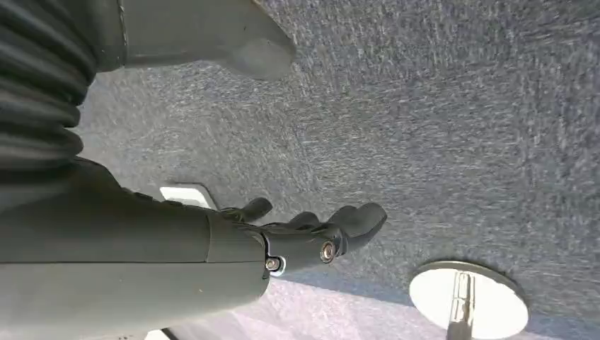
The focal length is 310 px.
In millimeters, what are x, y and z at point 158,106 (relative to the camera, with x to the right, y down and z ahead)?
(-484, -223, 1036)

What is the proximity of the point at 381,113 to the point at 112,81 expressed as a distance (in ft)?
3.095

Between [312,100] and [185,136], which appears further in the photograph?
[185,136]

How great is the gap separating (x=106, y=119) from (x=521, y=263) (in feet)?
4.875

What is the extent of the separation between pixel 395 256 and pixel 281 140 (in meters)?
0.503

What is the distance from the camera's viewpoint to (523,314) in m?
0.796

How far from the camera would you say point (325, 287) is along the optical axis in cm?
124.3

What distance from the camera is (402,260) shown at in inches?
37.17

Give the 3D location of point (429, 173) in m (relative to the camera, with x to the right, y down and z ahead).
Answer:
(0.306, 0.002, 0.726)

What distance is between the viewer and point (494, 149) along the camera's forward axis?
0.627 metres

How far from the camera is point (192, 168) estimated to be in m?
1.161

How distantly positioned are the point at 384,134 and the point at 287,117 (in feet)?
0.842

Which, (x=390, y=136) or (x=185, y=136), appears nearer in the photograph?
(x=390, y=136)

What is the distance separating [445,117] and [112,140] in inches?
51.27

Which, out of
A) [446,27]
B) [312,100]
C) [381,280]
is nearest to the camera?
[446,27]

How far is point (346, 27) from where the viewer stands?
612 millimetres

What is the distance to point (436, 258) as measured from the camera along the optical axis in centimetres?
88.0

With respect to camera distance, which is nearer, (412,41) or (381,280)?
(412,41)

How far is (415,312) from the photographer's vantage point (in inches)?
42.49

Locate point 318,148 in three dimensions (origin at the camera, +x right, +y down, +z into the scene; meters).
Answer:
(0.048, -0.065, 0.833)

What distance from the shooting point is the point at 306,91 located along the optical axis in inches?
29.24

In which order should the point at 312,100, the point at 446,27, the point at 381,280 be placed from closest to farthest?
the point at 446,27 → the point at 312,100 → the point at 381,280

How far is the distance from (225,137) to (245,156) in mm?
90
